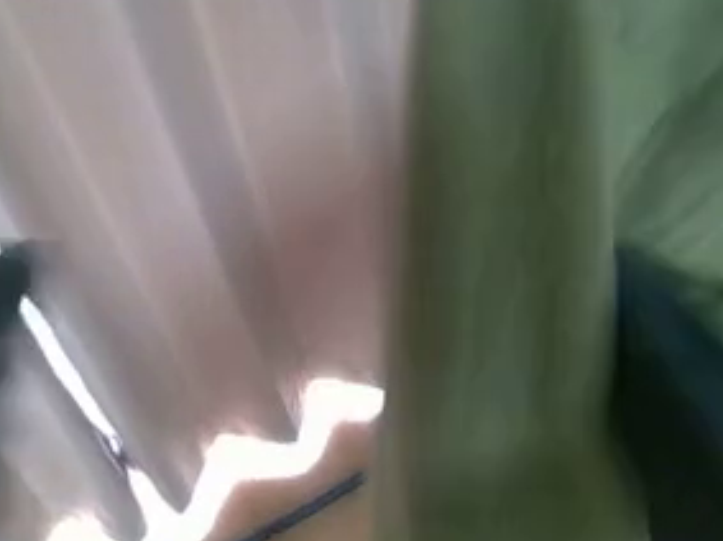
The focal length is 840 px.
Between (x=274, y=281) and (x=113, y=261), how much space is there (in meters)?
0.223

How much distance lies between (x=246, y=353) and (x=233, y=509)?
11.48 inches

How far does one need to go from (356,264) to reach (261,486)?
0.393 meters

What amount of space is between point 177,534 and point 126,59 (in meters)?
0.745

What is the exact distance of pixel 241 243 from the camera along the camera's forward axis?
96.3 centimetres

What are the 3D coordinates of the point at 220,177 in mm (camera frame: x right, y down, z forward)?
(-153, -100, 888)

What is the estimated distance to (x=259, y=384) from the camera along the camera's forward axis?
3.744 ft

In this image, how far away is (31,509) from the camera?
1108 millimetres

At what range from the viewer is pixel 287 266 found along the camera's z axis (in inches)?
40.59

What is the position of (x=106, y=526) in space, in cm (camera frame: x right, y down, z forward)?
(-36.1, 36.0, 113.1)

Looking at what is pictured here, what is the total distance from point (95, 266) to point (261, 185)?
0.202 m

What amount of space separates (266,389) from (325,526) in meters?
0.224

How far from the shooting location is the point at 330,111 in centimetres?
91.5

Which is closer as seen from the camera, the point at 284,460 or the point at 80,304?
the point at 80,304

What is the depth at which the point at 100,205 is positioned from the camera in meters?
0.822

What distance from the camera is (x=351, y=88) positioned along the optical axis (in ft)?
2.992

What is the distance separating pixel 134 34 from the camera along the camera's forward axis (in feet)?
2.411

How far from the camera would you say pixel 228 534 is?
1205 mm

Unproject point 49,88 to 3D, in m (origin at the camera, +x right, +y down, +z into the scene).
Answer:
(-0.277, -0.163, 0.717)
